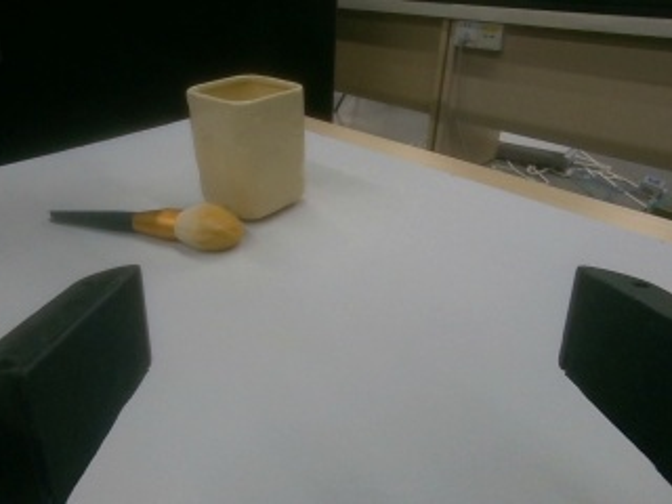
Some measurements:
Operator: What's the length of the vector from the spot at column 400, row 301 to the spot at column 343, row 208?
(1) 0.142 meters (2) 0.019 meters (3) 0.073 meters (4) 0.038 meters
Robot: 1
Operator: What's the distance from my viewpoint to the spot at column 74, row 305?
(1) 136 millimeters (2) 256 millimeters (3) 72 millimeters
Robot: 3
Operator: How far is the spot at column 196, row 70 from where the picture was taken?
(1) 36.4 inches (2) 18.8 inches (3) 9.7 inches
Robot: 1
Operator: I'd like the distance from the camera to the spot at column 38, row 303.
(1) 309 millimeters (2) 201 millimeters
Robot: 1
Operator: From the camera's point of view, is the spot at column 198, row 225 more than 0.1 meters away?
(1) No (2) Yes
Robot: 2
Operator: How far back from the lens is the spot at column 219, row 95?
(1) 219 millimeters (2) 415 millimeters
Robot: 2
